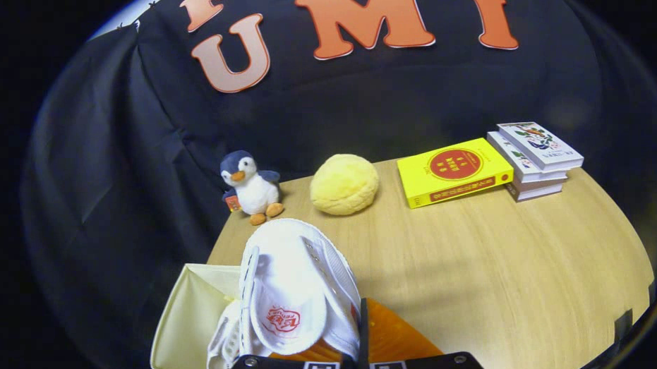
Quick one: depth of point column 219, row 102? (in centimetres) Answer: I'd say 73.5 cm.
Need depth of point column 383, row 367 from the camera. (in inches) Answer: It's 2.2 in away.
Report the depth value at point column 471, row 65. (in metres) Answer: About 0.494 m from the camera.
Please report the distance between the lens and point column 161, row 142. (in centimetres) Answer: 76.4 cm.
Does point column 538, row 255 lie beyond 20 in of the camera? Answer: nope
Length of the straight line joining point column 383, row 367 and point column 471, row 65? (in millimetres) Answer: I'd say 759 mm.
